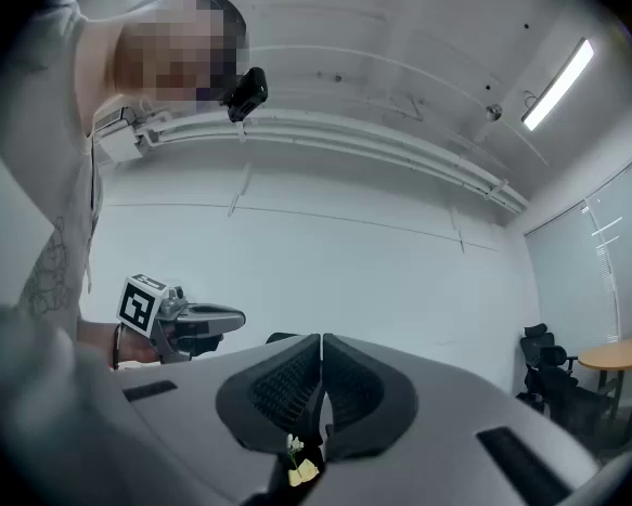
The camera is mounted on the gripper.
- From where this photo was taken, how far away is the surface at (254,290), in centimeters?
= 107.8
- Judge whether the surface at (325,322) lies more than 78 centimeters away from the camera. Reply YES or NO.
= YES
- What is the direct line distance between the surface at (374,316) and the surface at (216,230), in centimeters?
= 139.3
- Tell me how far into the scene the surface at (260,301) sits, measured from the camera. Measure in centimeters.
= 105.8
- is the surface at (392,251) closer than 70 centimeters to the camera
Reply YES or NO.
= NO
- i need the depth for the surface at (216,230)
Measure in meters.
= 1.219
